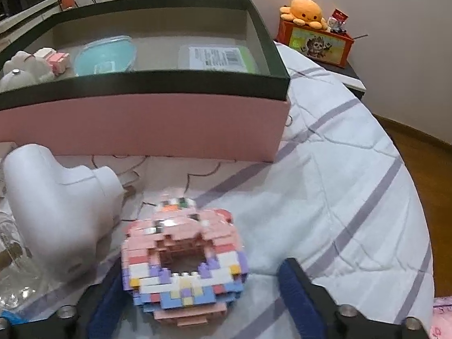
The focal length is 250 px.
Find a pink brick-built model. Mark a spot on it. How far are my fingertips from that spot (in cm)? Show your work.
Where the fingertips would meet: pixel (207, 267), depth ≈ 12.9 cm
Pink brick-built model: pixel (184, 258), depth ≈ 11.1 cm
Forward = object depth - fingertip depth = 11.1 - 12.9 = -1.8 cm
Right of the fingertips ≈ -1.1 cm
Down from the fingertips ≈ -1.0 cm
Total distance = sqrt(forward^2 + right^2 + down^2) = sqrt((-1.8)^2 + (-1.1)^2 + (-1.0)^2) = 2.3 cm
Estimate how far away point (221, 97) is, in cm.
11.7
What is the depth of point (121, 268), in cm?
10.1
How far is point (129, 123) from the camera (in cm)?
13.3
